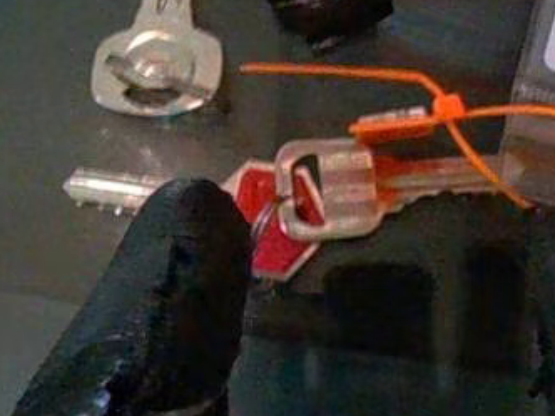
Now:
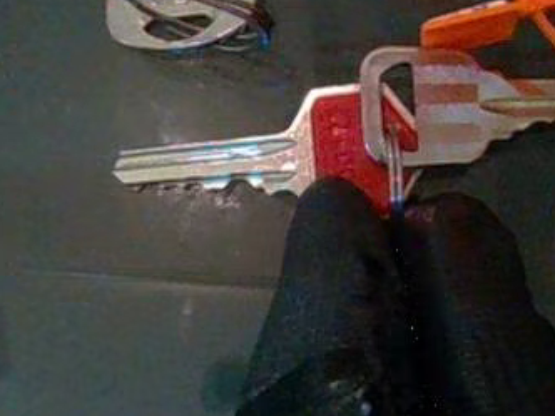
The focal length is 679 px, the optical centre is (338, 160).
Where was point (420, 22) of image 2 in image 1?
[352, 119]
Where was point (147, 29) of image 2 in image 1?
[125, 94]
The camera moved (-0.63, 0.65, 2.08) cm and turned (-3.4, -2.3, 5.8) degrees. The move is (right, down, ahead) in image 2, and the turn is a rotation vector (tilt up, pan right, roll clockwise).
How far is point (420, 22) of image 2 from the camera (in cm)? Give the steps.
In image 1: (352, 119)
Lens distortion: small
With the camera's turn undone = (352, 119) rotated by (3.4, 2.3, -5.8) degrees = (373, 76)
Disparity in y = 76 − 22 = 54 px
Pixels from centre = 76 − 160 = -84 px
Depth = (focal length × move down − pixels from centre × move ahead) / disparity = (679 × 0.65 − (-84) × 2.08) / 54 = (441.35 − (-174.72)) / 54 = 616.07 / 54 = 11.4 cm
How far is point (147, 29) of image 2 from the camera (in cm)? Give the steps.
In image 1: (125, 94)
Lens distortion: small
With the camera's turn undone = (125, 94) rotated by (3.4, 2.3, -5.8) degrees = (146, 75)
Disparity in y = 75 − 29 = 46 px
Pixels from centre = 75 − 160 = -85 px
Depth = (focal length × move down − pixels from centre × move ahead) / disparity = (679 × 0.65 − (-85) × 2.08) / 46 = (441.35 − (-176.8)) / 46 = 618.15 / 46 = 13.4 cm
